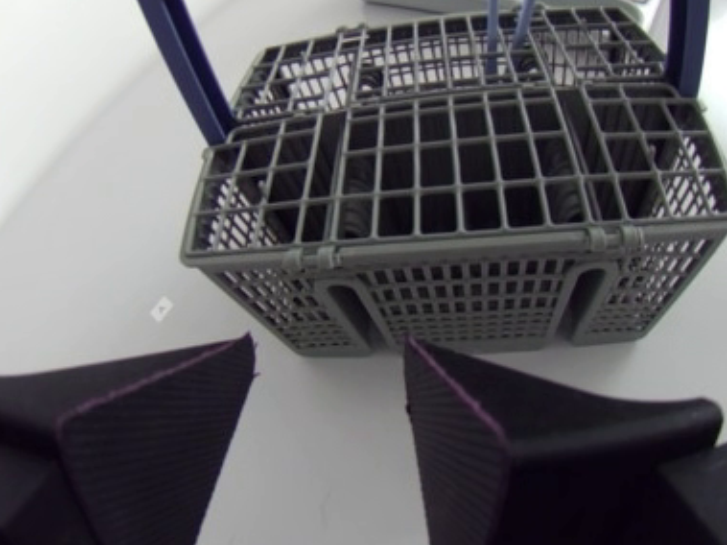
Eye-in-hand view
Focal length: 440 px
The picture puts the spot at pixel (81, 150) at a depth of 0.474 m.
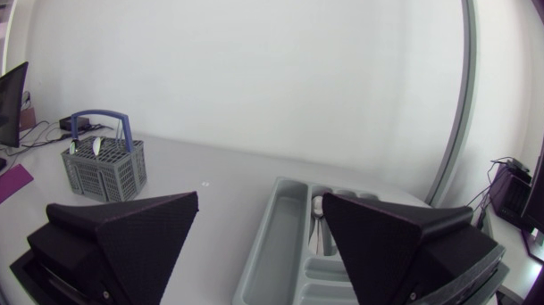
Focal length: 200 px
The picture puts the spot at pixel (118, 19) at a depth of 0.617 m.
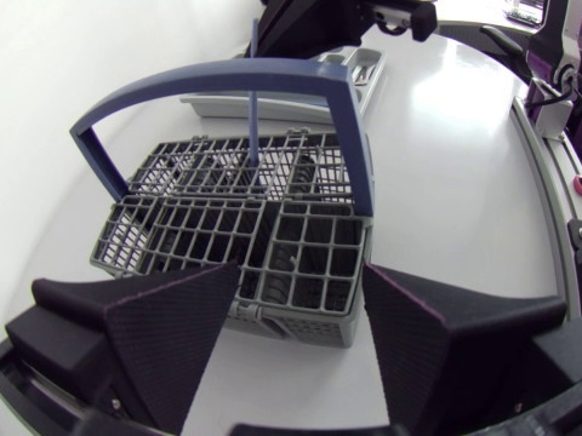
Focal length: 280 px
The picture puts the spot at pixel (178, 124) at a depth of 0.530 m.
